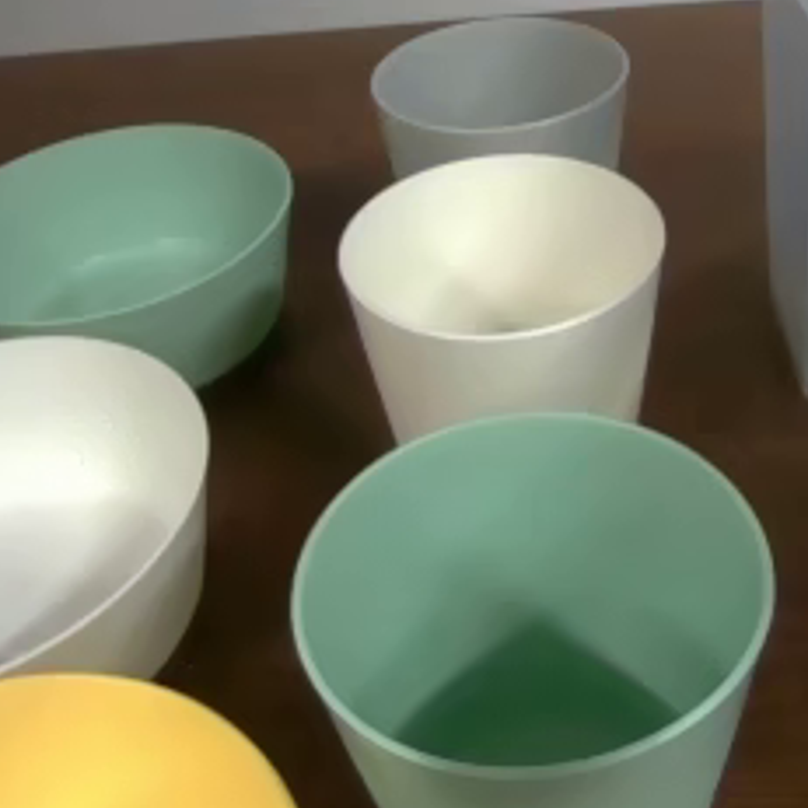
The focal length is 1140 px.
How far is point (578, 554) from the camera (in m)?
0.229
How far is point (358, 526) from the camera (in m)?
0.202
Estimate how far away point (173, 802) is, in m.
0.223
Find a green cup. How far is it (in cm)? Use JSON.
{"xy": [533, 568], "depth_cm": 23.2}
